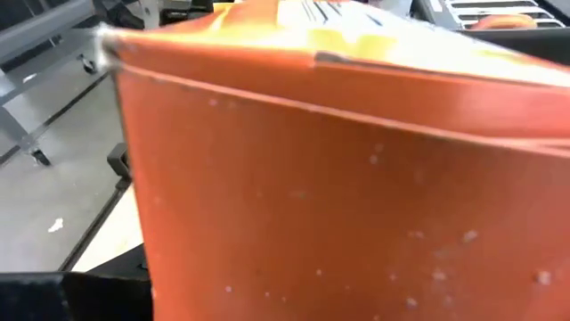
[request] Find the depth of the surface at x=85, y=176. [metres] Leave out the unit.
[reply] 1.68
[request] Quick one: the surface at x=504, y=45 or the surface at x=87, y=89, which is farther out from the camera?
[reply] surface at x=87, y=89
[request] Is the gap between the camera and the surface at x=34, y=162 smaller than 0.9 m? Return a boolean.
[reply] False
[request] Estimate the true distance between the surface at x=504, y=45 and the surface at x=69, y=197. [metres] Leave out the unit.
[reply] 1.91
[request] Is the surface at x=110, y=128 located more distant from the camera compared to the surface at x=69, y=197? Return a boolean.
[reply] True
